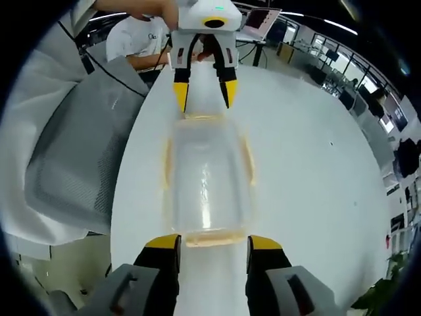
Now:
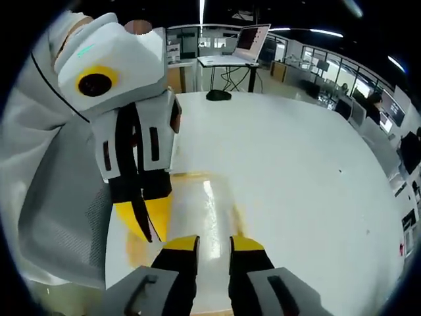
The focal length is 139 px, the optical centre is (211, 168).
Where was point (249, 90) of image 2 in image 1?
[254, 64]
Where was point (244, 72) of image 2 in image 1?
[250, 48]
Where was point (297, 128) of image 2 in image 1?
[296, 102]
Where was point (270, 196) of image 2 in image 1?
[267, 150]
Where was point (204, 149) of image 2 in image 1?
[212, 107]
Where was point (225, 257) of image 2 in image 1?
[228, 194]
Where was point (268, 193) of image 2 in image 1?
[266, 147]
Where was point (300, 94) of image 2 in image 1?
[304, 77]
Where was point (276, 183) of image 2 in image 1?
[273, 140]
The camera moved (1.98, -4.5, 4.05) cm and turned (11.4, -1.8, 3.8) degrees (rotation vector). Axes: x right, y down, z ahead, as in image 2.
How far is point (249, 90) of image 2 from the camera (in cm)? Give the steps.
Same point in image 1: (254, 64)
Lens distortion: too large to triangulate
Depth by eye: about 77.7 cm
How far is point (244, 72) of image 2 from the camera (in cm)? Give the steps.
Same point in image 1: (250, 48)
Lens distortion: too large to triangulate
Depth by eye: about 293.9 cm
